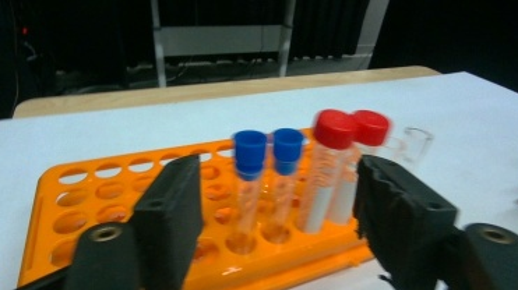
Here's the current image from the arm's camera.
closer: the orange rack or the blue cap at x=289, y=137: the blue cap
line length the test tube at x=250, y=140 to the orange rack at x=90, y=191: 0.125 m
estimated width of the blue cap at x=289, y=137: 0.013 m
the test tube at x=250, y=140 depth: 0.142 m
